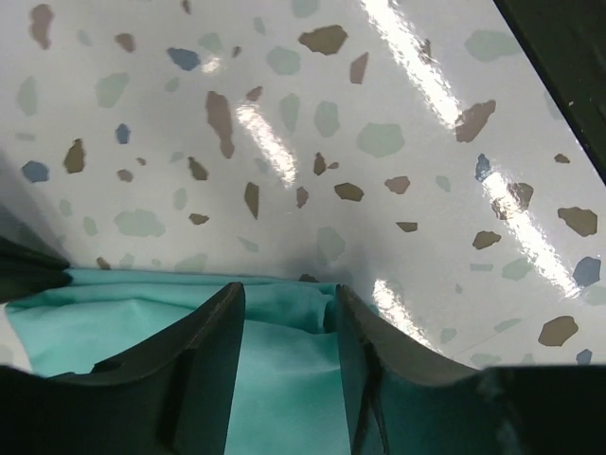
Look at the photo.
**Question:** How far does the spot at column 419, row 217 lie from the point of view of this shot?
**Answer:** 0.175 m

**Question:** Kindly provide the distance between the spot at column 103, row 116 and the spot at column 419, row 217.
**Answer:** 0.163 m

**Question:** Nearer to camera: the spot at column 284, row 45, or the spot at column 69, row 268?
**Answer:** The spot at column 284, row 45

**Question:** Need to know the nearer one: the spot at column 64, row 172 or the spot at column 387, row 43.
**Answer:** The spot at column 387, row 43

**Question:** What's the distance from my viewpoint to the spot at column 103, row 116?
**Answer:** 0.182 m

